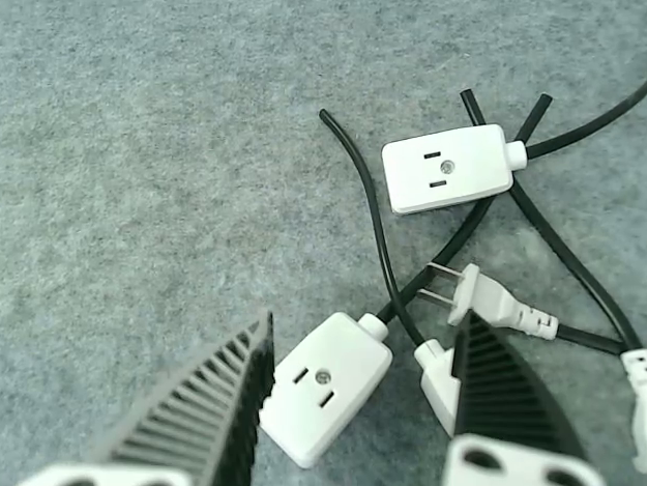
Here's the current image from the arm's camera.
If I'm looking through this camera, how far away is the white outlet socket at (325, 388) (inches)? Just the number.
6.3
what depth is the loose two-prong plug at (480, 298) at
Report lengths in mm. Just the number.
178
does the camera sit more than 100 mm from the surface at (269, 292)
yes
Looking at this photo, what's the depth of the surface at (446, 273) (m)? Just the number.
0.189
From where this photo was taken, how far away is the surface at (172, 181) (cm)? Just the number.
23.1
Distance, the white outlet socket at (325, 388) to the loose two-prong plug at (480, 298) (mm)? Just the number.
68
